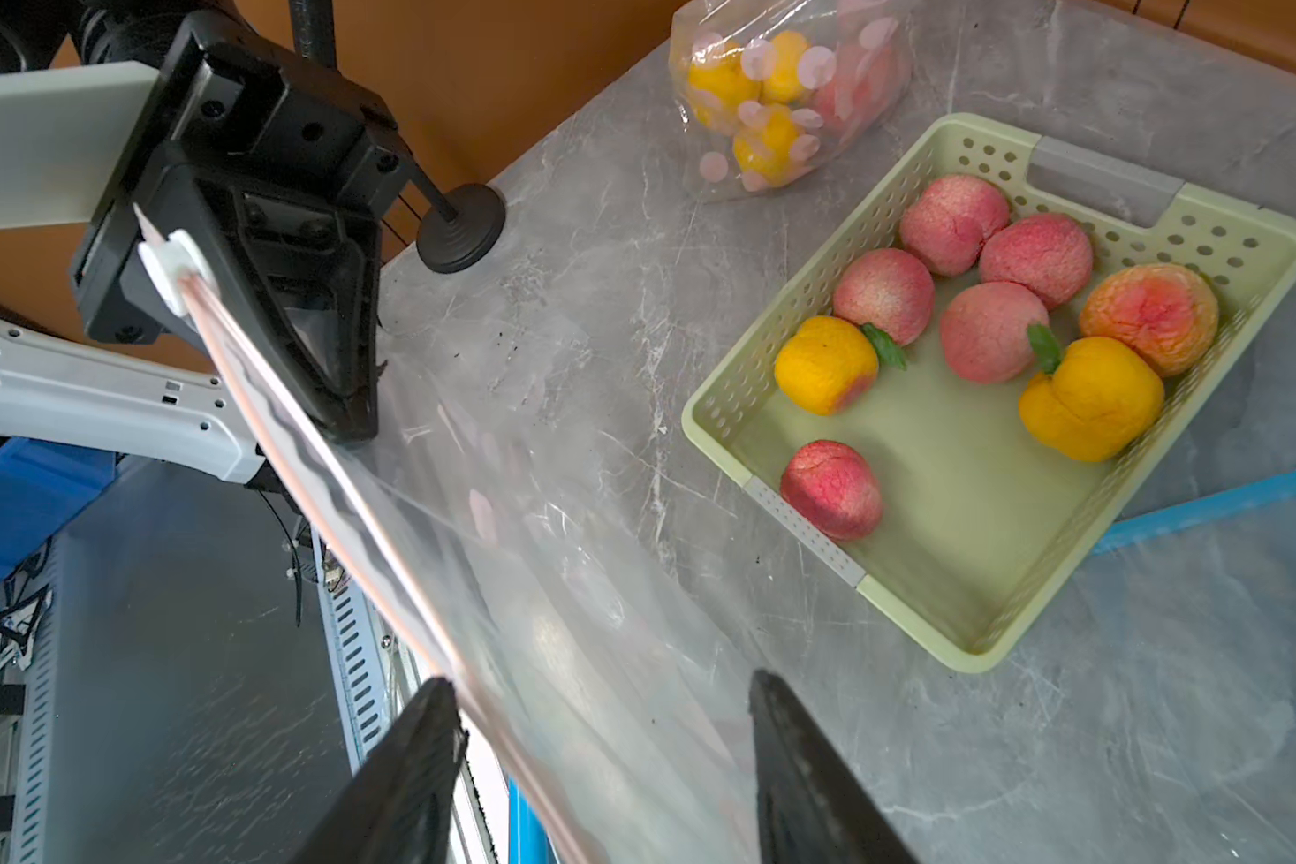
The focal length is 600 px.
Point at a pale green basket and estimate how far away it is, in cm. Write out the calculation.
Pixel: (1000, 512)
Endpoints: (822, 558), (1138, 167)
Size in pixels = √((1138 − 822)² + (558 − 167)²) = 503 px
True size ≈ 29.4 cm
Depth = focal length × true size / size in pixels = 600 × 29.4 / 503 = 35.1 cm
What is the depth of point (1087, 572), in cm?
35.0
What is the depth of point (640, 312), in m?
0.56
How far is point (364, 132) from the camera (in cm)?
19.3
